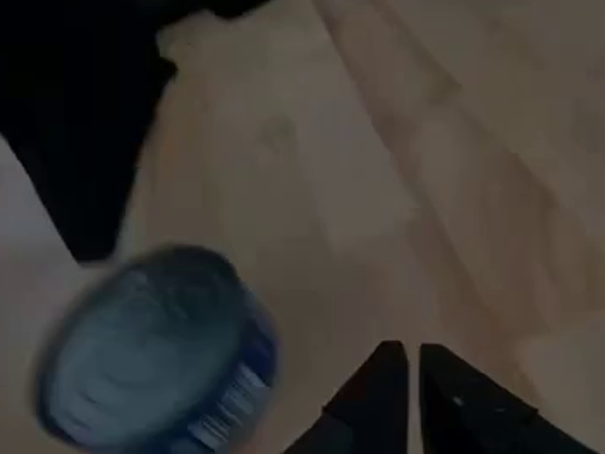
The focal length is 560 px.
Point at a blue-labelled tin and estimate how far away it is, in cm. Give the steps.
Position in the image: (153, 379)
Edges: (60, 437), (255, 299)
Size in the image = √((255 - 60)² + (437 - 299)²) = 239 px
Real size ≈ 7.9 cm
Distance from the camera = focal length · real size / size in the image = 560 · 7.9 / 239 = 18.5 cm
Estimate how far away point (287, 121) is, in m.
0.33
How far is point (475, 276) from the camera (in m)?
0.22
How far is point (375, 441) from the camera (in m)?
0.07
